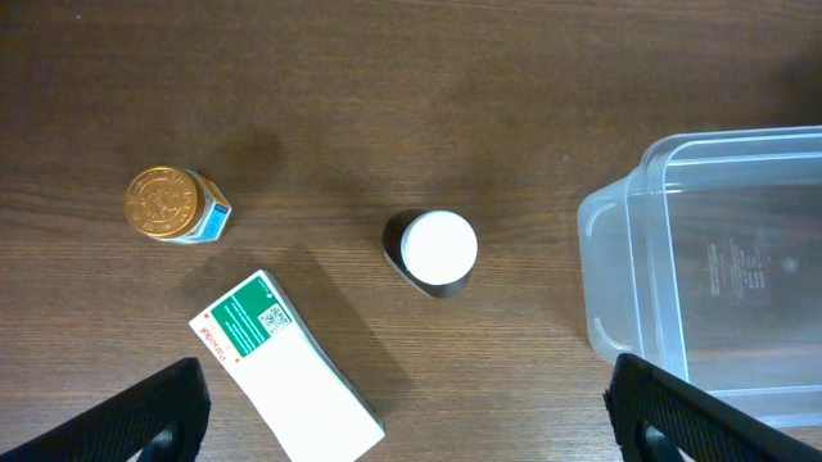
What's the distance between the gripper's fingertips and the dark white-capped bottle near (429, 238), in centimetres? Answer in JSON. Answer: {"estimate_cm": 7.6}
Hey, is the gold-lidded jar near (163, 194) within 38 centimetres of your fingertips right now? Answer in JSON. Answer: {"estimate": true}
